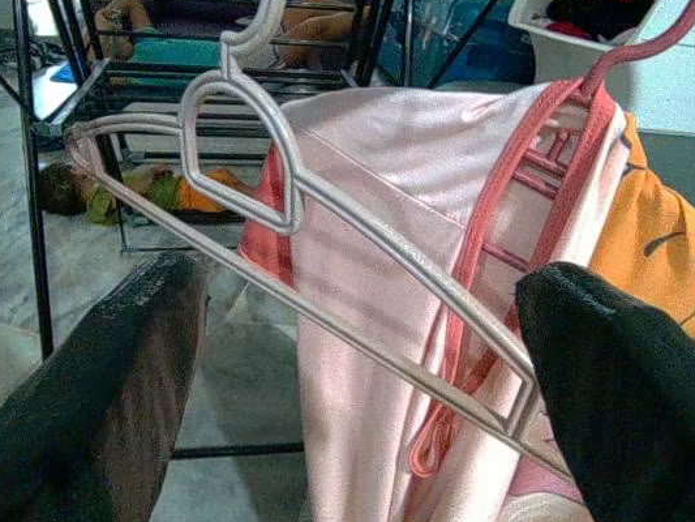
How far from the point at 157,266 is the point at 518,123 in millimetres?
247

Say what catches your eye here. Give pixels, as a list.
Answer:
- empty white hanger [294, 221]

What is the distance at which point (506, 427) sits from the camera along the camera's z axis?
0.322 m

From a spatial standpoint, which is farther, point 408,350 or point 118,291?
point 408,350

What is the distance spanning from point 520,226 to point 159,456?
259mm

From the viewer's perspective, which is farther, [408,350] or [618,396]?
[408,350]

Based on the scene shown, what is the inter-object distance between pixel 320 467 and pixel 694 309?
31.6cm

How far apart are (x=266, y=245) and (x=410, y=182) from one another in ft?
0.453

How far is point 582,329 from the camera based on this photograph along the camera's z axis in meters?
0.083

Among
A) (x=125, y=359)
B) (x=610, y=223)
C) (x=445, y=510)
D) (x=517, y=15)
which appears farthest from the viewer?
(x=517, y=15)

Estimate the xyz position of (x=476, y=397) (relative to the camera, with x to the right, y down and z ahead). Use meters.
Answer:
(0.081, 0.086, 0.341)

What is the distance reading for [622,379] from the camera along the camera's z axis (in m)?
0.074

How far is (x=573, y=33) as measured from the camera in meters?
0.970

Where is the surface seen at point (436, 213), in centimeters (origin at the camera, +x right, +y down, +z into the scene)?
(5.3, -2.9, 32.1)

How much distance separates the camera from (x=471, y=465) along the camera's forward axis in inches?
14.01

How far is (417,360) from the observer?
35.2 cm

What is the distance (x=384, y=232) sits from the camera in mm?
301

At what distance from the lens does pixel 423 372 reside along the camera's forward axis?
1.126ft
